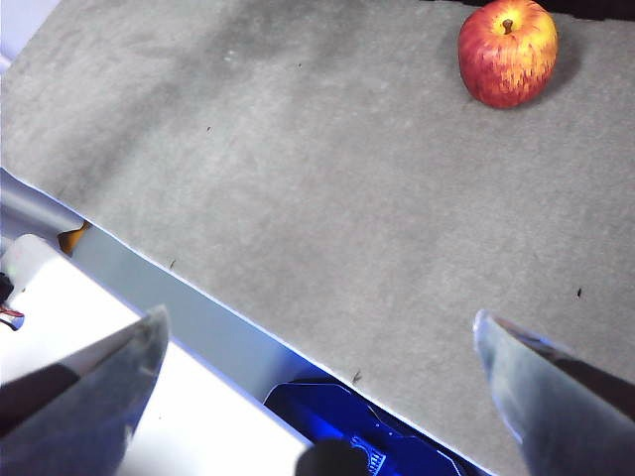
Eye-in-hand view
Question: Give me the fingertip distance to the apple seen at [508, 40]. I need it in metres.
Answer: It measures 0.274 metres.

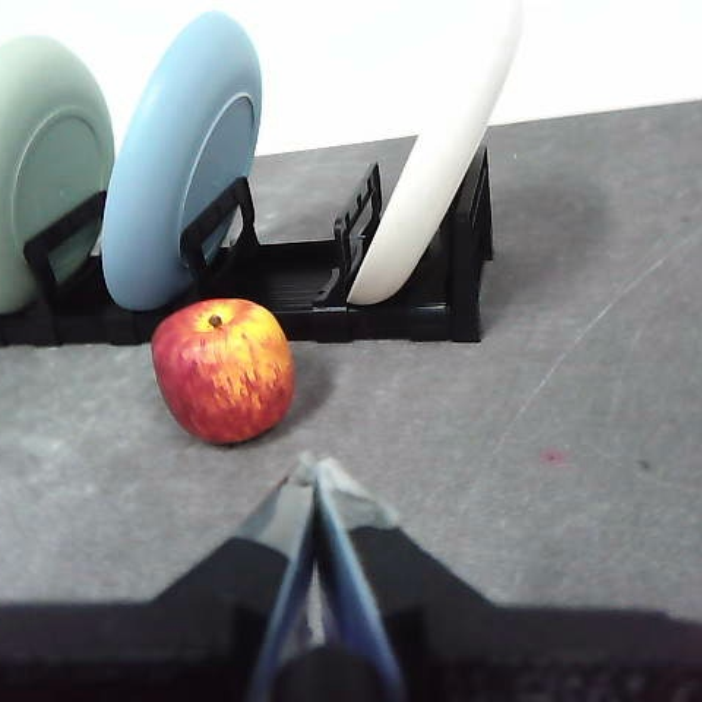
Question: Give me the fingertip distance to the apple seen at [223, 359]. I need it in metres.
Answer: It measures 0.187 metres.

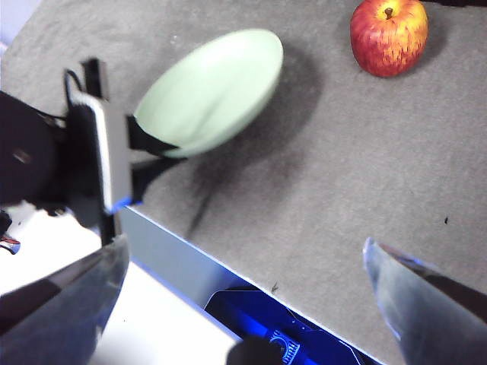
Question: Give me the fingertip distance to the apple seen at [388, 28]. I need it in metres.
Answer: It measures 0.268 metres.

